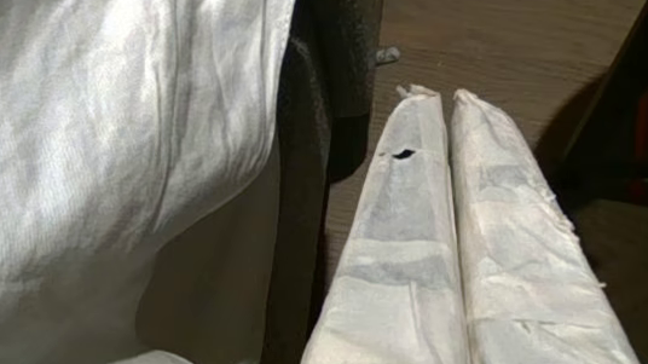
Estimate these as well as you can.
### I'd like the distance from the camera to point (94, 150).
16.6 centimetres.

### How much distance separates the camera from point (227, 74)?
20.2 centimetres.

### is point (644, 177) behind point (122, 73) depth-wise
Reply YES or NO.
YES.

